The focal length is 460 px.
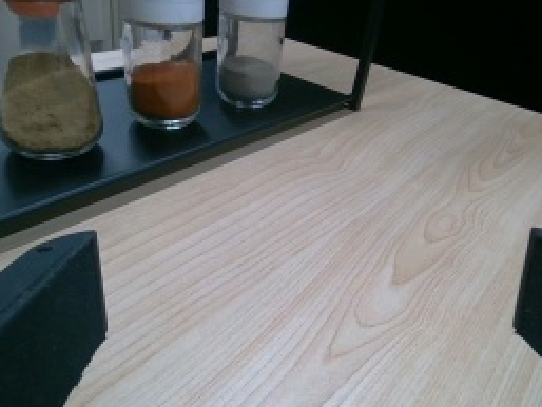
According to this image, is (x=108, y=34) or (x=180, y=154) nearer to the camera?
(x=180, y=154)

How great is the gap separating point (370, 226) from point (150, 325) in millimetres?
179

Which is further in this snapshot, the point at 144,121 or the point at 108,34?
the point at 108,34

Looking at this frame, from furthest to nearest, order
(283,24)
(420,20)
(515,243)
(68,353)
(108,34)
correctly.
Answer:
(108,34)
(420,20)
(283,24)
(515,243)
(68,353)

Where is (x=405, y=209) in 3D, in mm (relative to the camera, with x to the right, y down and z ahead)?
(107, 5, 368)

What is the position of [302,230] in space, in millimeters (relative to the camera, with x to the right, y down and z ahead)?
(22, 20, 327)

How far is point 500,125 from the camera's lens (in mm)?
563

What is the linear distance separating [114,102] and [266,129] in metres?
0.154

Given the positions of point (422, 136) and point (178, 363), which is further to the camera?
point (422, 136)

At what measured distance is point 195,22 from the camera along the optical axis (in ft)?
1.253

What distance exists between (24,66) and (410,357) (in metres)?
0.304

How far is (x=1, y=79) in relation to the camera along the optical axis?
0.316 meters

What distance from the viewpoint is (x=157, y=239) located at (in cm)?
30.0

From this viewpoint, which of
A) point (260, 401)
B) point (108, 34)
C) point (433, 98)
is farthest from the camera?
point (108, 34)

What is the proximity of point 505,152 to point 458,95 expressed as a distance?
0.181 m

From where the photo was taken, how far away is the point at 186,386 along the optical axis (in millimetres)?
209

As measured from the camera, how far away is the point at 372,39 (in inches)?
20.51

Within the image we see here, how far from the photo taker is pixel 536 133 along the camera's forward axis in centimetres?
55.3

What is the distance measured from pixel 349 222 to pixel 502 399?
0.155 m

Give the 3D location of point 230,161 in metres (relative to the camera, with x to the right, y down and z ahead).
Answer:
(-0.035, -0.037, 0.403)

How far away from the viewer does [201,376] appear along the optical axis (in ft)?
0.703

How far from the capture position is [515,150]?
0.499 meters

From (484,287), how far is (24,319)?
0.292 metres
